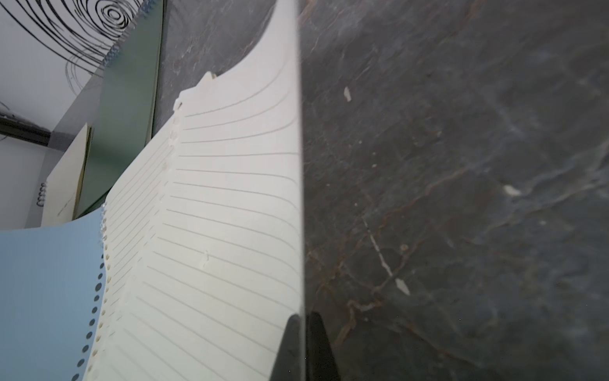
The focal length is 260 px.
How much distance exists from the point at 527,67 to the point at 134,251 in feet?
0.88

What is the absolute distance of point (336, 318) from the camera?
11.4cm

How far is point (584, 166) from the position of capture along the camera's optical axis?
79 millimetres

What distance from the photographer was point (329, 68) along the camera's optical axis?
0.15 m

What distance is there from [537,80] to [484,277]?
0.07m

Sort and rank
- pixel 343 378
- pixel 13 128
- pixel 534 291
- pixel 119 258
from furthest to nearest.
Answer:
pixel 13 128
pixel 119 258
pixel 343 378
pixel 534 291

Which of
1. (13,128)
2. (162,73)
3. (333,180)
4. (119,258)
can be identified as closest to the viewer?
(333,180)

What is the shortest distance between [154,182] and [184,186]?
0.05 meters

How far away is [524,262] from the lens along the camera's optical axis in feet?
0.27

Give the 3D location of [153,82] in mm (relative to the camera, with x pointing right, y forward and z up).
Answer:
(-180, 306, 120)

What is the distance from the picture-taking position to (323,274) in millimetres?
122

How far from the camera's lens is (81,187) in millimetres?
378

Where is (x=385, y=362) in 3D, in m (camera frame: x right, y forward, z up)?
(0.030, 0.100, -0.059)

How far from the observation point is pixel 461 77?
0.343ft

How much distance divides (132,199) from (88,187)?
172 mm

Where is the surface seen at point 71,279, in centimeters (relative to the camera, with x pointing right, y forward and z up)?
(-20.4, 23.2, -7.2)

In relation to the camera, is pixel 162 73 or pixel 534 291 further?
pixel 162 73

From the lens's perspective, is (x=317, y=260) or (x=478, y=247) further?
(x=317, y=260)

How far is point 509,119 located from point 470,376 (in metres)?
0.08

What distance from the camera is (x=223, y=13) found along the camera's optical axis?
0.24 m

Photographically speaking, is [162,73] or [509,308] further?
[162,73]

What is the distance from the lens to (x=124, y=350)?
0.18 m

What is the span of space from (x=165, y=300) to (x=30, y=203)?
75.6cm
